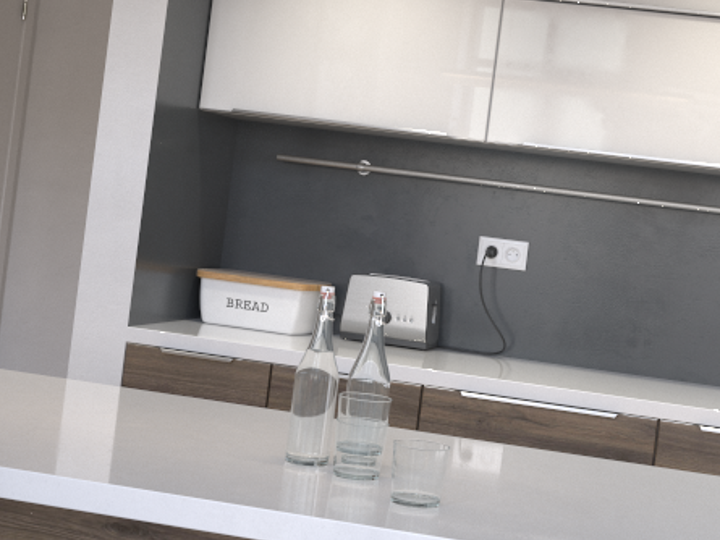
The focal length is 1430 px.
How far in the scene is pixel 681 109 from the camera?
3.72 m

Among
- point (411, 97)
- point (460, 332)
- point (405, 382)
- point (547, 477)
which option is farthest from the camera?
point (460, 332)

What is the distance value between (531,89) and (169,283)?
3.73 feet

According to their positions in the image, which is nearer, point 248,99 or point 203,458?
point 203,458

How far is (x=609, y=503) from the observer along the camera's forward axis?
6.92 feet

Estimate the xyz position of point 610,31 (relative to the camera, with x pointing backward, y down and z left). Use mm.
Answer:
(-3772, -638, -668)

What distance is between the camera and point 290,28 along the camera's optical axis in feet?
13.2

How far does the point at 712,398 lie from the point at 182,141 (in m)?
1.60

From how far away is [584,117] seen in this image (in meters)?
3.79

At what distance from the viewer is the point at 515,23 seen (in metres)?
3.84

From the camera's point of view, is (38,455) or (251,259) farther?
(251,259)

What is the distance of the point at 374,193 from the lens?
429 cm

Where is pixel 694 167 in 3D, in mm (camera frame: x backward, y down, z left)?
(-3745, -273, -890)

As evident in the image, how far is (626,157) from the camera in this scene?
375 cm

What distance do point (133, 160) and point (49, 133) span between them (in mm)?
2165

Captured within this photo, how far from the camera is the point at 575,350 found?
413 centimetres

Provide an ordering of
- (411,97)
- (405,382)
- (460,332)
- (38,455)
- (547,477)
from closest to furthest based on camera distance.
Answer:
1. (38,455)
2. (547,477)
3. (405,382)
4. (411,97)
5. (460,332)

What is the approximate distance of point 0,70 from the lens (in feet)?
18.7

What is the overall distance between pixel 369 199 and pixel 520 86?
67 centimetres

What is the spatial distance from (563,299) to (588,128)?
22.8 inches

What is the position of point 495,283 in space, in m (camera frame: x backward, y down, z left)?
(-4.19, 0.04, -0.40)

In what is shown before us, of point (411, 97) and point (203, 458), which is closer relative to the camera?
point (203, 458)

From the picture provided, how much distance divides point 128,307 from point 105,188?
32cm
